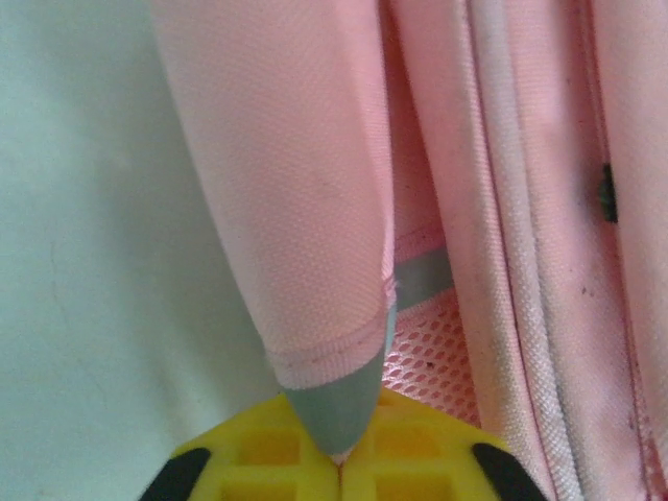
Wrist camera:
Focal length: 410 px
Input: Estimate the real-world distance between pixel column 62, row 484 and pixel column 464, row 444. Report lengths in centimetres.
Output: The distance is about 9.0cm.
Input: Now find how far pixel column 415, row 236 is from pixel column 195, row 217. Report lengths in centimetres.
Output: That's roughly 5.8cm.
Input: What depth does the camera see pixel column 195, row 217 at (centimetres)?
Output: Estimated at 10.3cm.
Input: Pixel column 62, row 484 is how far from the camera (centimetres)?
Output: 9.3cm, roughly.
Input: Hey, which is nearer the camera, pixel column 464, row 444 or pixel column 230, row 361?
Output: It's pixel column 464, row 444.
Input: Pixel column 442, row 289 is how far from the camera (centimetres)?
Output: I'd estimate 11.5cm.
Input: i need the depth for pixel column 236, row 293
Report lengths in centimetres.
Output: Maybe 11.0cm.
Input: In this picture, how far from the camera is pixel column 415, row 236 (centimetres)?
Output: That's 11.1cm.
